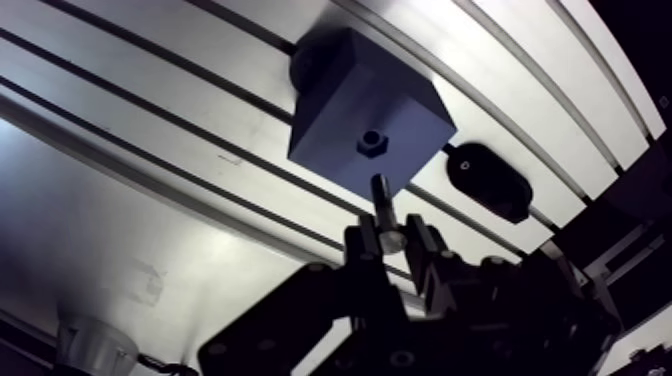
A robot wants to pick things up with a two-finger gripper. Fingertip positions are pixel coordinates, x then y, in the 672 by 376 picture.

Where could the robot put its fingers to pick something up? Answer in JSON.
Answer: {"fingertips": [[478, 213], [523, 155]]}

